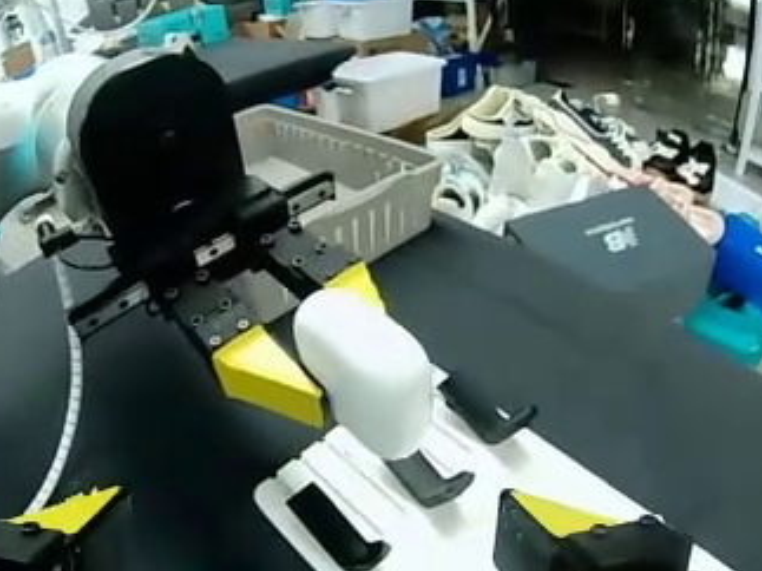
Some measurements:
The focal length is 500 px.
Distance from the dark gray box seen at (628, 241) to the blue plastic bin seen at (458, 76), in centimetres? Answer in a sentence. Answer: I get 286.4 centimetres.
